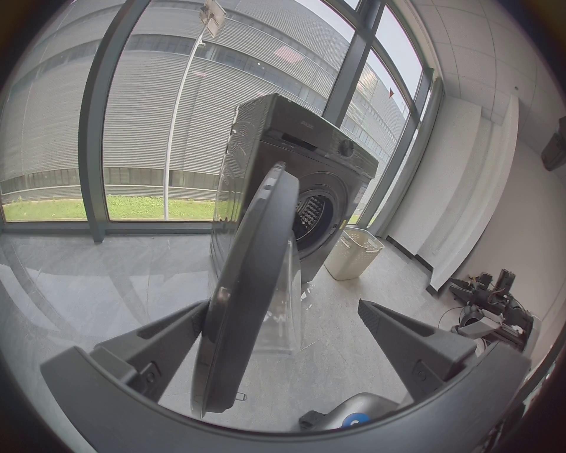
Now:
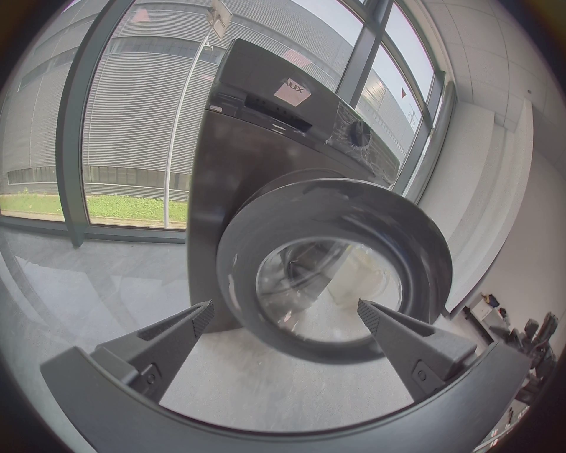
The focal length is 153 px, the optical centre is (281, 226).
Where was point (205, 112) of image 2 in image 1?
[258, 142]
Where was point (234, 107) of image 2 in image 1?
[275, 140]
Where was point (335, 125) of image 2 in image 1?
[331, 145]
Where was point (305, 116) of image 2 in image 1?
[313, 142]
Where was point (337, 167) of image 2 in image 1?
[331, 171]
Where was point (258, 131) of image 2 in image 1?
[287, 153]
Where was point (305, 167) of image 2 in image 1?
[312, 172]
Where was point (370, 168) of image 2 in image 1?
[354, 169]
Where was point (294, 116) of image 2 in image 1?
[307, 143]
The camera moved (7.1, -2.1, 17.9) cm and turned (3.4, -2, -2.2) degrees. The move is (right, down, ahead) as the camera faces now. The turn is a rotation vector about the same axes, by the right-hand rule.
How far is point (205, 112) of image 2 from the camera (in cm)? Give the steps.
Same point in image 1: (258, 142)
Lens distortion: too large to triangulate
Depth by eye ≈ 17.1 cm
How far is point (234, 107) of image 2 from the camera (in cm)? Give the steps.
Same point in image 1: (275, 140)
Lens distortion: too large to triangulate
Depth by eye ≈ 17.9 cm
